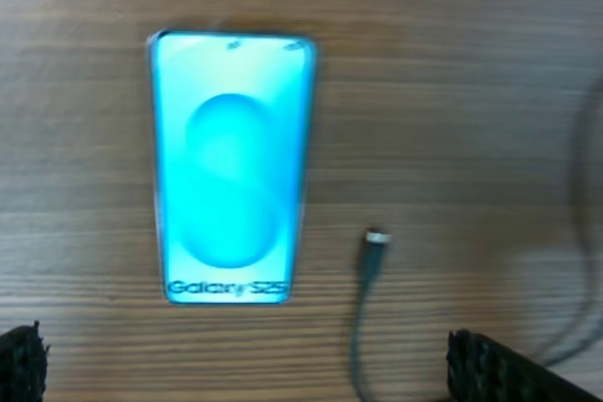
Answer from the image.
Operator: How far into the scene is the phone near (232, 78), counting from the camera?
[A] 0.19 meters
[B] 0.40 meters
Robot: A
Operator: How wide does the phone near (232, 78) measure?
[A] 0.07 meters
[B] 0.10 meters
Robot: A
